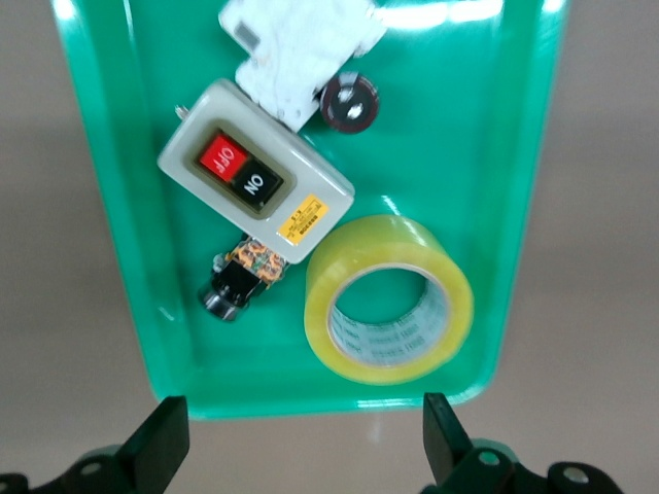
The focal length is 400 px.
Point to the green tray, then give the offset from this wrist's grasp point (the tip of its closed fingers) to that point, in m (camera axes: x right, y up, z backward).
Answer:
[514,206], offset (0.128, 0.092, -0.093)

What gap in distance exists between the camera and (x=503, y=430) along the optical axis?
385mm

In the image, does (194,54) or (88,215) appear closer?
(194,54)

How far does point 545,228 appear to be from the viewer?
0.973 feet

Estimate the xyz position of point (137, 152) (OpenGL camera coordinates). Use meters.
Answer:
(-0.116, 0.059, -0.236)

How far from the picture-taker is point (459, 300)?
261mm

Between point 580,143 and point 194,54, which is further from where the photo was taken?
point 580,143

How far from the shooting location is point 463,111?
25.3cm

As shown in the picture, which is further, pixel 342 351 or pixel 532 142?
pixel 342 351

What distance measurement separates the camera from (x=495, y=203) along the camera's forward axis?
26.6cm

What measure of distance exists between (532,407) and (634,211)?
0.20 meters

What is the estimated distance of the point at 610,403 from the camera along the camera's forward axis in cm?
37.9

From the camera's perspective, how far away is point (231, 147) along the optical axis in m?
0.21

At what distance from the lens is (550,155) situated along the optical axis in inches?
10.75

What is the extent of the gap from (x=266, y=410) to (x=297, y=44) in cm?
25.8

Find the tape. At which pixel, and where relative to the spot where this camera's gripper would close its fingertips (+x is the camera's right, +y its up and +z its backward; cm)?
[389, 302], offset (5.5, 2.2, -15.0)

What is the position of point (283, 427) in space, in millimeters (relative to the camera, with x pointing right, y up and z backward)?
(-45, -161, -362)

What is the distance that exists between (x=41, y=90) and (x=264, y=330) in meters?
0.21

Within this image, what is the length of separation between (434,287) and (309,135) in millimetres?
135
